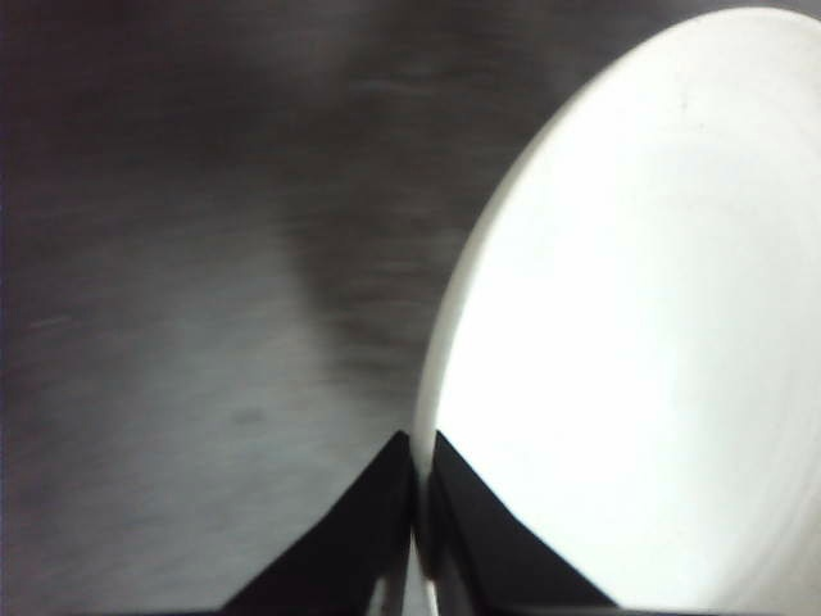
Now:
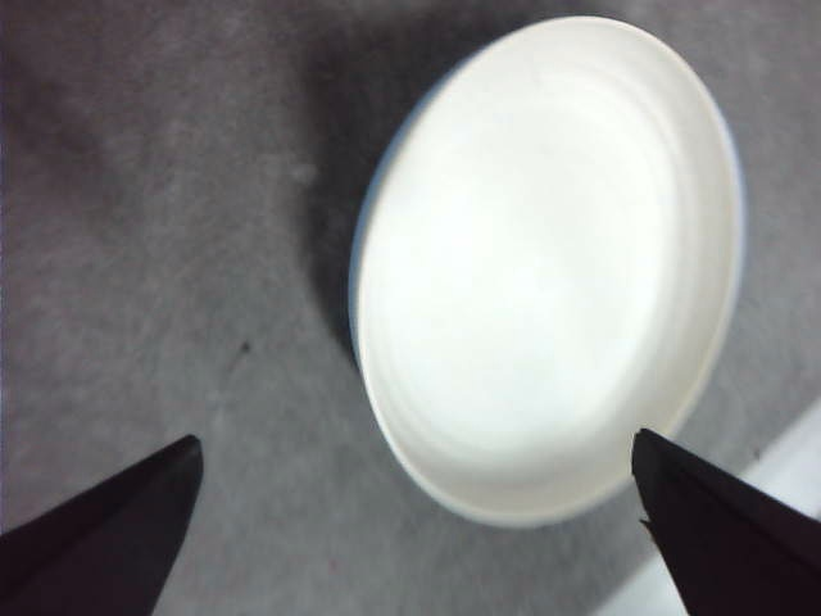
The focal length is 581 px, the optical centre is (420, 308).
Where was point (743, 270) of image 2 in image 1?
out of view
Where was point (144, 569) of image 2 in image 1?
on the gripper
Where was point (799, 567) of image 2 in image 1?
on the gripper
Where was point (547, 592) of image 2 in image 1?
out of view
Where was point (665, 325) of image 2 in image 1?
out of view
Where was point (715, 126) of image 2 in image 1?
out of view
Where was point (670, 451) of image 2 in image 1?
on the gripper
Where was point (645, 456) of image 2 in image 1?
on the gripper
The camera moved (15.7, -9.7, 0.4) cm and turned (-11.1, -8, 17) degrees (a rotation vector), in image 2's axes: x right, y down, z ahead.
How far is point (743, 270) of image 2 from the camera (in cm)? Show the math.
Match in image 1: out of view, so can't triangulate
Depth ≈ 32.8 cm
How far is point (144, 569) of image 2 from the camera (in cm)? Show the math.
Match in image 1: it moves with the camera, so can't triangulate
Depth ≈ 10.1 cm
